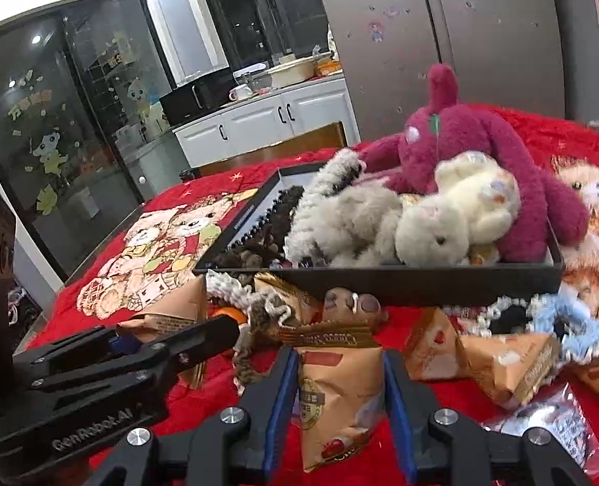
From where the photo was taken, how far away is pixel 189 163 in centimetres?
220.8

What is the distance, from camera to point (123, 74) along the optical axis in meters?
1.76

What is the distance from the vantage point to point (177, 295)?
15.8cm

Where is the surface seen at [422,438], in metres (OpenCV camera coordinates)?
(0.029, 0.048, 0.062)

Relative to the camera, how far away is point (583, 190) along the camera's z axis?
229mm

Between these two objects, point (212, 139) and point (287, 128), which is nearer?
point (287, 128)

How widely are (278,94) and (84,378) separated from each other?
184.3cm

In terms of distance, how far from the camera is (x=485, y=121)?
22.4cm

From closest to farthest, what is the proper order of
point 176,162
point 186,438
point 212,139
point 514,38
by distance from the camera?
point 186,438
point 514,38
point 212,139
point 176,162

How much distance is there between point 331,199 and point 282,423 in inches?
8.08

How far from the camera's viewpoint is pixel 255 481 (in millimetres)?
58

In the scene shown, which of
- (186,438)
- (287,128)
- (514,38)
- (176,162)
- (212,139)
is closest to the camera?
(186,438)

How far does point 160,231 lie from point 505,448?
1.842ft

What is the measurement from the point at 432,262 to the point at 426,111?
0.15 metres

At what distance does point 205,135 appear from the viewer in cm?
200.5

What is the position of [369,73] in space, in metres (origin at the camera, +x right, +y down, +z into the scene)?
(0.255, -0.678, 1.105)

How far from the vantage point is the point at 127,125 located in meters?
1.83

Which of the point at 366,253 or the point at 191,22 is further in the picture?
the point at 191,22

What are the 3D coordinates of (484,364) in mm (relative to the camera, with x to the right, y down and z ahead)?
(90, 59, 128)

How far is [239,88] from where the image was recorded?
1.85 m

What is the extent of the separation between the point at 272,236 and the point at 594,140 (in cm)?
49.5

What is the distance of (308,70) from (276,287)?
5.986 feet

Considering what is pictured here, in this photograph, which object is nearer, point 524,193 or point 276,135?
point 524,193
